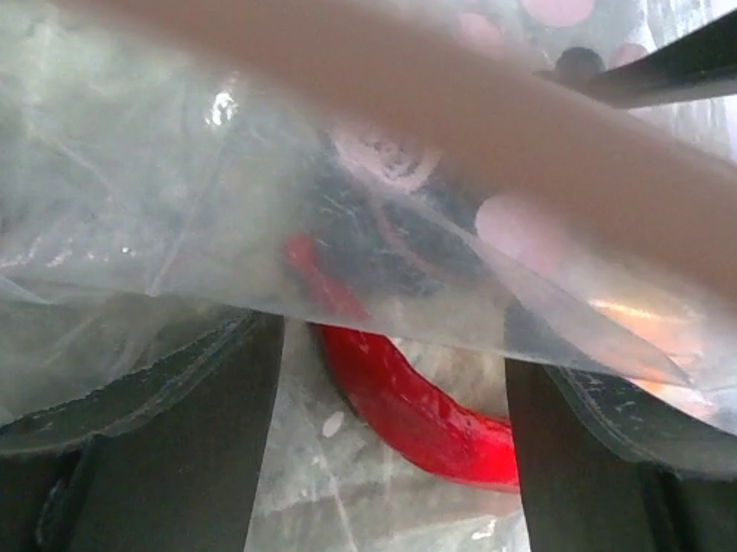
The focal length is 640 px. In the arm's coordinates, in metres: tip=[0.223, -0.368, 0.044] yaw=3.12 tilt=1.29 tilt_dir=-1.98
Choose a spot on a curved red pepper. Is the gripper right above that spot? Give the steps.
Curved red pepper: at (454, 442)
Going straight down, the gripper lands at: (308, 319)
Gap right in the picture ≈ 0.040 m
Gap up in the picture ≈ -0.032 m
Picture right, in the arm's axes = (cos(yaw), sin(yaw)) = (cos(3.12), sin(3.12)) = (-1.000, 0.022)
Picture up, in the arm's axes = (-sin(yaw), cos(yaw)) = (-0.022, -1.000)
Move = gap right * picture right + gap up * picture up = 0.040 * (-1.000, 0.022) + (-0.032) * (-0.022, -1.000) = (-0.039, 0.033) m
Goal = tip + move = (0.223, -0.368) + (-0.039, 0.033) = (0.184, -0.335) m
Distance to move = sqrt((-0.039)^2 + 0.033^2) = 0.051 m
Lined up (within 0.02 m)? 0.051 >= 0.02, so no
